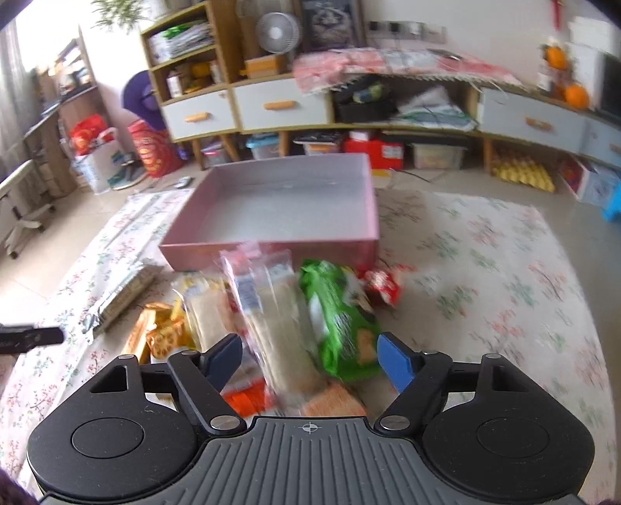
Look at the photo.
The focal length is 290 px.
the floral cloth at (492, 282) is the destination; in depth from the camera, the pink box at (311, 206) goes closer
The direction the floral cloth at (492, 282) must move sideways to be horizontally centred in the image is left.
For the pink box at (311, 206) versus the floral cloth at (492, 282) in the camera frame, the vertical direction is up.
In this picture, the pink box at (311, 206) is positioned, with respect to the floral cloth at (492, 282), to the left.
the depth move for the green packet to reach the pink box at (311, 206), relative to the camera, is farther
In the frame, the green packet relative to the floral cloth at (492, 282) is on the left.
